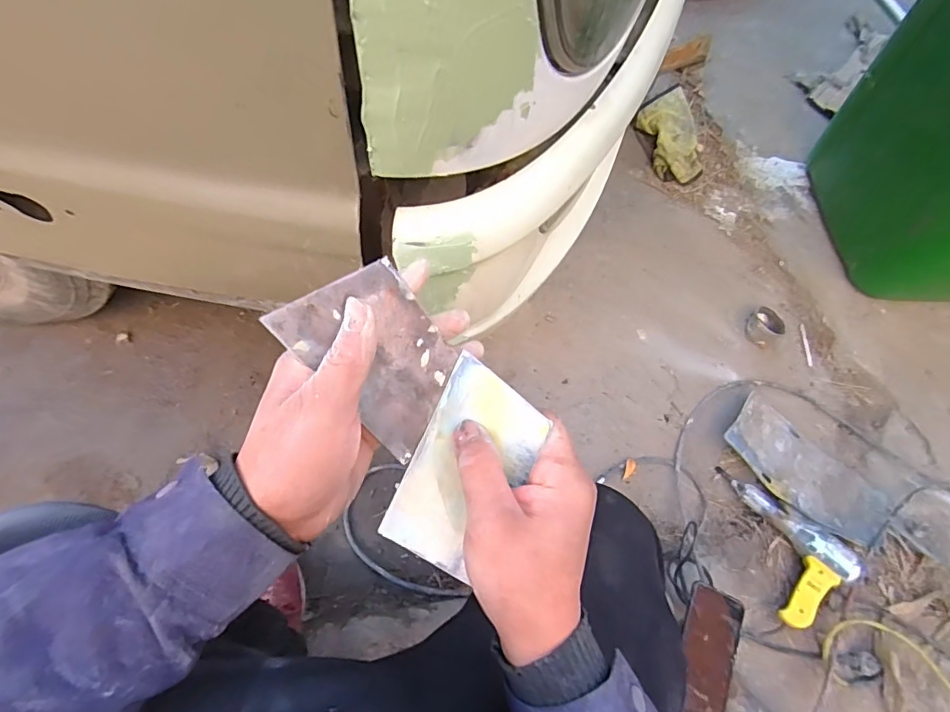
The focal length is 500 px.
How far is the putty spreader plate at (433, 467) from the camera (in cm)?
32.2
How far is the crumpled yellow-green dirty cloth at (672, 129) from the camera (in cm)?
120.6
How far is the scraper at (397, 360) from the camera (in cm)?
30.5
